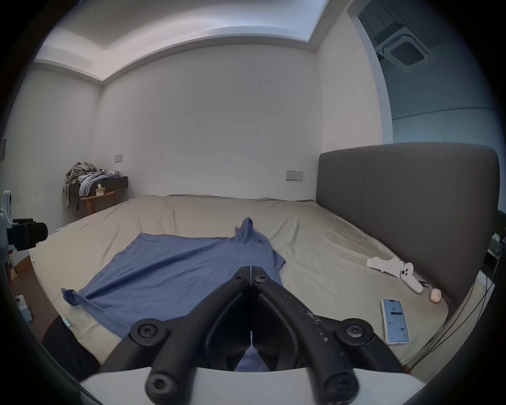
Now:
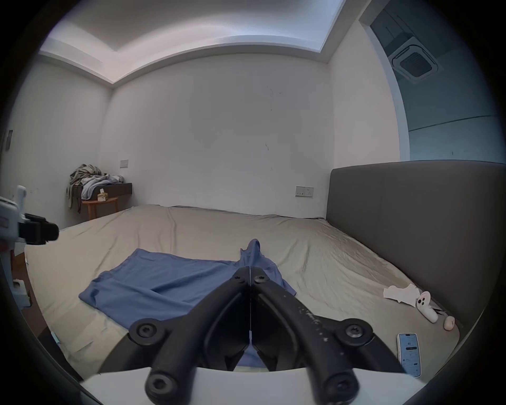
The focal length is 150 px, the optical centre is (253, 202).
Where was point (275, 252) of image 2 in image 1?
[267, 228]
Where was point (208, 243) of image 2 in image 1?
[205, 224]
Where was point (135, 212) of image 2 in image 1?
[133, 203]
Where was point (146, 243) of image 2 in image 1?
[148, 228]
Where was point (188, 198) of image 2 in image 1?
[183, 186]
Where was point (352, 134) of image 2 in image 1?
[339, 120]
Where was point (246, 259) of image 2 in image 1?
[240, 235]
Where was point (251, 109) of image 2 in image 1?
[241, 98]
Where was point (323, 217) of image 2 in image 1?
[313, 200]
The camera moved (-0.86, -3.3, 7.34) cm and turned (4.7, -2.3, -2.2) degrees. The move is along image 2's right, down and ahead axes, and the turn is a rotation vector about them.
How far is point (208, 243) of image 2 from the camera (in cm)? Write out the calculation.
In image 1: (205, 224)
Lens distortion: small
Without the rotation = (205, 224) rotated by (-4.7, 2.3, 2.2) degrees = (210, 235)
Shift in y = 235 − 243 = -8 px, too small to triangulate
Depth by eye ≈ 72.7 cm
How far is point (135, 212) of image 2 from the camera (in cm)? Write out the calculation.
In image 1: (133, 203)
Lens distortion: too large to triangulate
Depth by eye ≈ 109.4 cm
